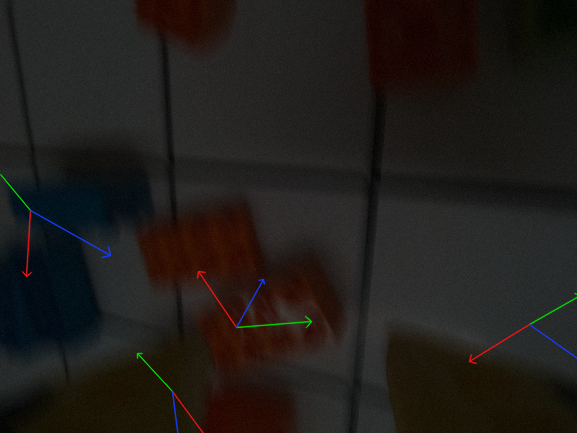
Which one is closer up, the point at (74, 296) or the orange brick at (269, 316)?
orange brick at (269, 316)

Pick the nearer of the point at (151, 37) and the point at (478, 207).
point at (478, 207)

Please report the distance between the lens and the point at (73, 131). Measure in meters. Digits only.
0.194

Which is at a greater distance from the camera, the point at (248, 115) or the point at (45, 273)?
point at (45, 273)

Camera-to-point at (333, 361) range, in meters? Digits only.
0.170

